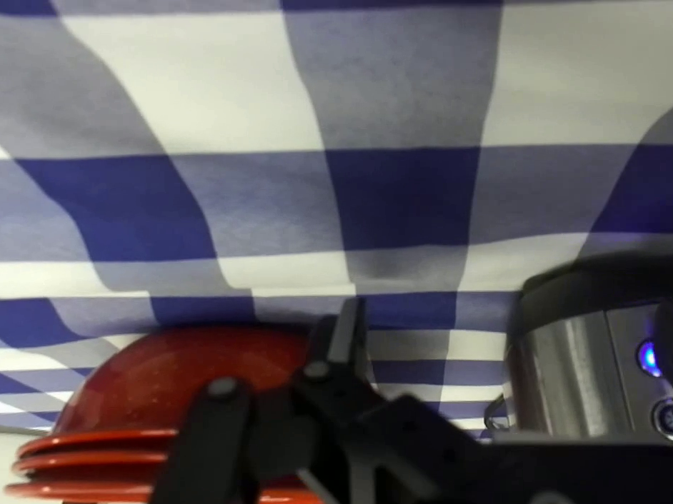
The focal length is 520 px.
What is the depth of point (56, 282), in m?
0.198
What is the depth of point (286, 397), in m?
0.114
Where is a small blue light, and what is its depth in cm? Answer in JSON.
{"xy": [649, 358], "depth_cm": 16.6}
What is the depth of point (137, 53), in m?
0.112
